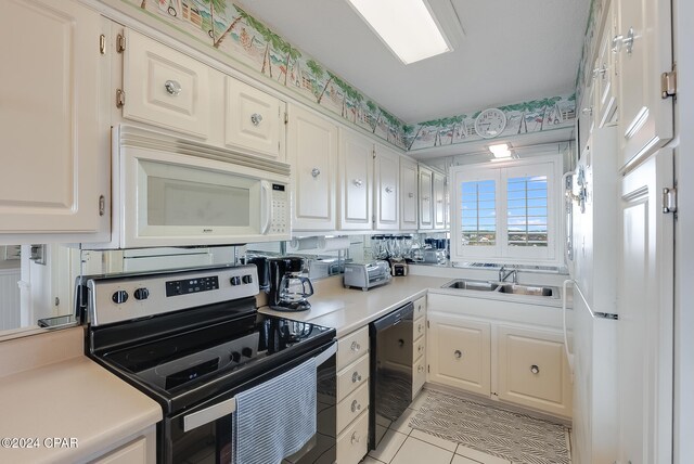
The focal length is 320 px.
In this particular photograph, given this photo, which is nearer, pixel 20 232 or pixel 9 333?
pixel 20 232

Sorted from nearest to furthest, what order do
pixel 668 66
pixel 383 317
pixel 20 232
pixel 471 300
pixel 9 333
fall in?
pixel 668 66 < pixel 20 232 < pixel 9 333 < pixel 383 317 < pixel 471 300

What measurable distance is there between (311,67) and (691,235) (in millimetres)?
2054

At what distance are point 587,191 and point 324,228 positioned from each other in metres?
1.33

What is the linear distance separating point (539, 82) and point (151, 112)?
8.34 feet

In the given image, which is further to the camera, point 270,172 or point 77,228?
point 270,172

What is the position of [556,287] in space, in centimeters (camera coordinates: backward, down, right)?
(-254, 45, 168)

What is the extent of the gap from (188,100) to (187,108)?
0.04m

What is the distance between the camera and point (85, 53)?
3.30ft

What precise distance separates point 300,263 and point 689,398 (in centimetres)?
164

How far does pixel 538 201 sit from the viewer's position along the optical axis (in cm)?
271

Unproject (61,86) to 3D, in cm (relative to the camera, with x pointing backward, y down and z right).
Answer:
(-96, -44, -86)

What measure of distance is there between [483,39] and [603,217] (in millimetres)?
1409

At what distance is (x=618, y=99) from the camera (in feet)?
3.03

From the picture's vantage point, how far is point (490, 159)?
122 inches

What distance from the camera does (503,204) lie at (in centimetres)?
287

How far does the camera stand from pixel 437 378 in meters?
2.47

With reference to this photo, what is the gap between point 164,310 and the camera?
1306 mm

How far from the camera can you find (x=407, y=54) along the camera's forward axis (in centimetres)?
183

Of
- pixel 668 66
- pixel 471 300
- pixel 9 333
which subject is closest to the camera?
pixel 668 66

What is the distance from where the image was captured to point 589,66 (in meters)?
1.63

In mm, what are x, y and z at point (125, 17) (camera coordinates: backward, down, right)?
(-1109, -749, -775)

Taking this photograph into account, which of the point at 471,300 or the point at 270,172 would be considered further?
the point at 471,300
